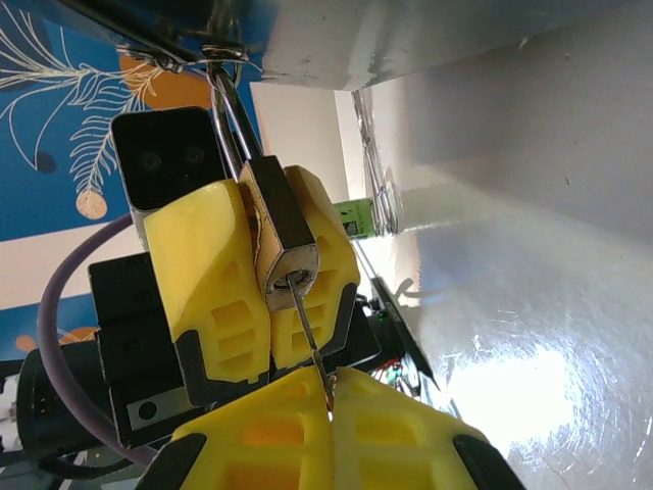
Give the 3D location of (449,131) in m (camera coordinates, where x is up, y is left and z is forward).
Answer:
(0.060, -0.066, 0.210)

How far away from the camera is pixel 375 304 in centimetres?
50.4

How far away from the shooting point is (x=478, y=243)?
0.660 ft

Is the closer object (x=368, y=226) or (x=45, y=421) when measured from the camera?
(x=45, y=421)

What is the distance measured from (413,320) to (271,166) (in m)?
0.310

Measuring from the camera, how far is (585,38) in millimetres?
107

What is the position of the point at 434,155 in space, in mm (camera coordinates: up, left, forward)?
(54, -66, 240)

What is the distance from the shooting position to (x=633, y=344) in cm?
11.0

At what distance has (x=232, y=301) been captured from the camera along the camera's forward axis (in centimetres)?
9.5

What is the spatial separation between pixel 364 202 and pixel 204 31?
39.2cm

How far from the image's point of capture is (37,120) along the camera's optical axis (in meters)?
0.628

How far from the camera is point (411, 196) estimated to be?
30.4cm

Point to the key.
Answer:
(311,342)

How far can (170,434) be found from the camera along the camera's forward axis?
140mm

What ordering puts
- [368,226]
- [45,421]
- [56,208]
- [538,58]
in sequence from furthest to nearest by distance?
[56,208]
[368,226]
[45,421]
[538,58]

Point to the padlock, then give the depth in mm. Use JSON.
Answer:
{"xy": [287, 240], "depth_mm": 81}

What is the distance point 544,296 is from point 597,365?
1.20 inches

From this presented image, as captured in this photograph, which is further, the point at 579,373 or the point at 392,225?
the point at 392,225

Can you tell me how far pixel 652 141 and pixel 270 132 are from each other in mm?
623
